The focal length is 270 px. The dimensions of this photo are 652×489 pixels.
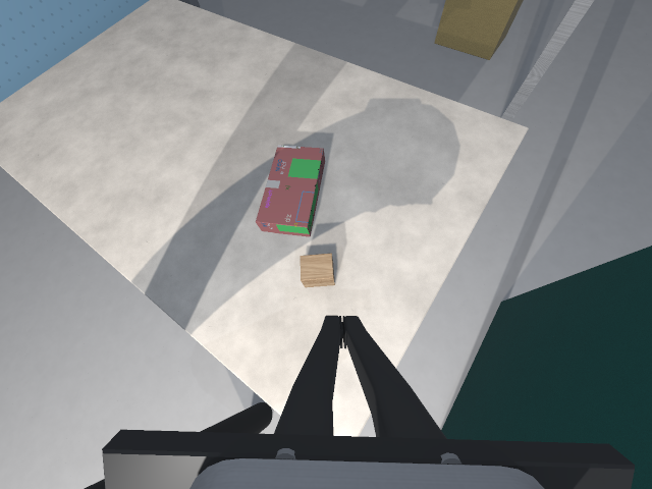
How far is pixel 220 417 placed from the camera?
3.416 feet

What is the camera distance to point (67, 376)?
45.18 inches

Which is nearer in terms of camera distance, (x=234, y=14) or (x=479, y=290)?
(x=479, y=290)

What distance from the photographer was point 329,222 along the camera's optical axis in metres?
0.467

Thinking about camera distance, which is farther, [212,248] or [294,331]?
[212,248]

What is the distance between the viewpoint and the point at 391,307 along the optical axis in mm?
402

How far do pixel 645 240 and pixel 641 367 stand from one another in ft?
3.833

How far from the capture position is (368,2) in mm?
2057

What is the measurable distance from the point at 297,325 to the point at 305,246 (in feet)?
0.426

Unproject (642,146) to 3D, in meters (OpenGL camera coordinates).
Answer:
(1.616, 0.502, -1.364)

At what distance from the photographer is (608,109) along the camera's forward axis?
4.831ft

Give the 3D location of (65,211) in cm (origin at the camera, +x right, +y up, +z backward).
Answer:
(-51.0, 6.5, -52.3)

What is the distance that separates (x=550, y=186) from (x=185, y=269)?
1.630 meters

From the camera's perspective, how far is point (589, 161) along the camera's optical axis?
4.444ft

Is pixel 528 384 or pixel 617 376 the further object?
pixel 528 384

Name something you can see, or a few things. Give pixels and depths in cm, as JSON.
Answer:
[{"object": "box", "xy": [291, 191], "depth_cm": 45.4}, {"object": "block", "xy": [317, 270], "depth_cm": 38.9}]

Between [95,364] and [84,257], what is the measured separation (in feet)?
1.829

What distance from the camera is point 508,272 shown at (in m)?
1.170
